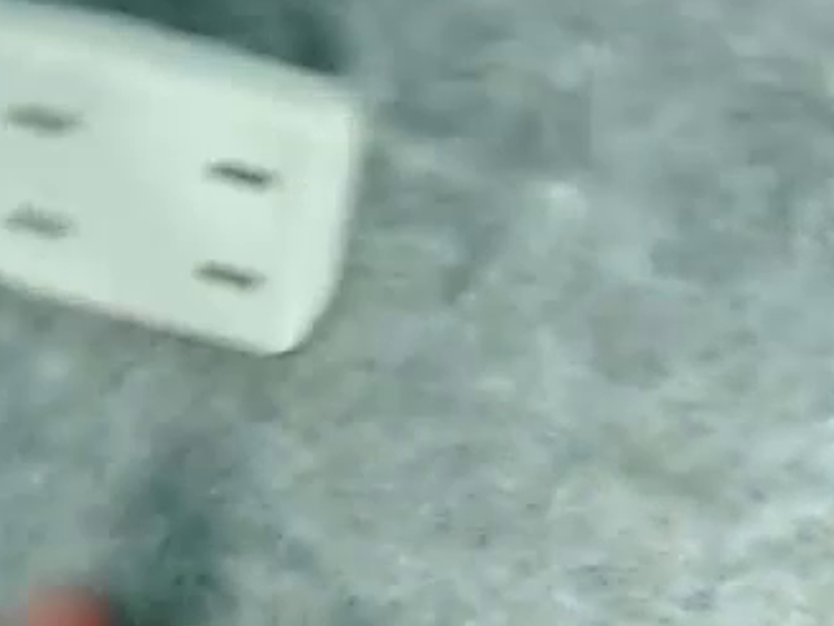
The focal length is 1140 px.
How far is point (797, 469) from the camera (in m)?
0.16
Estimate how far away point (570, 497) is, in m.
0.16
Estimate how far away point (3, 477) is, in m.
0.17
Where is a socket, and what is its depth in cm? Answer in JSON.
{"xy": [108, 171], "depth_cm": 12.5}
